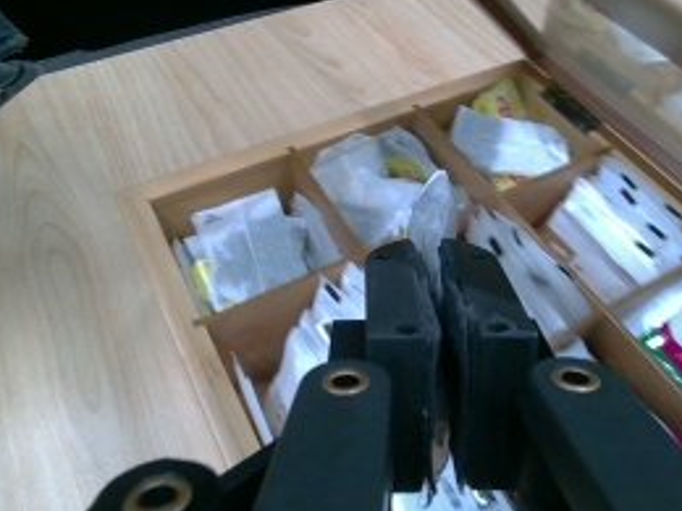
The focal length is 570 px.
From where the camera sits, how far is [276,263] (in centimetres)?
25.0

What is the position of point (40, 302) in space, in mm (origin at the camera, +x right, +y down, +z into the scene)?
(-156, 24, 308)

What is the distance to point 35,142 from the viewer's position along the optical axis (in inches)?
15.00

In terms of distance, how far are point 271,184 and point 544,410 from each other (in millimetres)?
224

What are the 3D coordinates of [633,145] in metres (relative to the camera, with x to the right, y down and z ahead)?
(0.142, -0.053, 0.266)

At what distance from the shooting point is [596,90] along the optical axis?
10.78 inches

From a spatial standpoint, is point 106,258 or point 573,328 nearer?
point 573,328

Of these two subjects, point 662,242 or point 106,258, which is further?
point 106,258

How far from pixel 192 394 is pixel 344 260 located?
10.5cm

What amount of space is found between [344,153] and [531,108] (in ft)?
0.362

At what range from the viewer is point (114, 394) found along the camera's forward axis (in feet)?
0.906

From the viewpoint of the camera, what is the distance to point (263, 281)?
24.4 cm

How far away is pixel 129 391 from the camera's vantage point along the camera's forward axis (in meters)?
0.276

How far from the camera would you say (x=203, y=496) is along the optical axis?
54 millimetres

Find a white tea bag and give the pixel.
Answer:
(428, 210)

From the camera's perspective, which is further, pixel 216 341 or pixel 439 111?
pixel 439 111

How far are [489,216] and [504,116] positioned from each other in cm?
9.0

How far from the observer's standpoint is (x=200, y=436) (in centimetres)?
26.3
